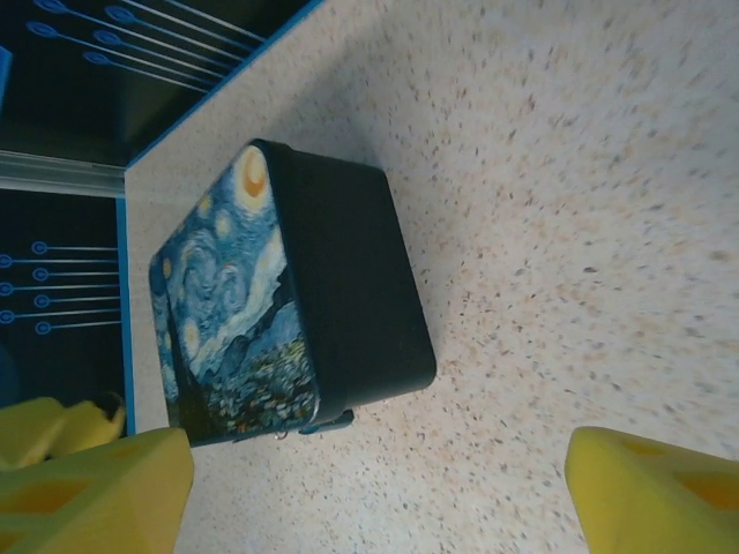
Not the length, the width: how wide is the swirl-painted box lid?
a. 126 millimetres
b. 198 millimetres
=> a
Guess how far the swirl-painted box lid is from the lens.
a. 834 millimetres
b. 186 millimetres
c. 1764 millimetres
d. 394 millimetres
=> b
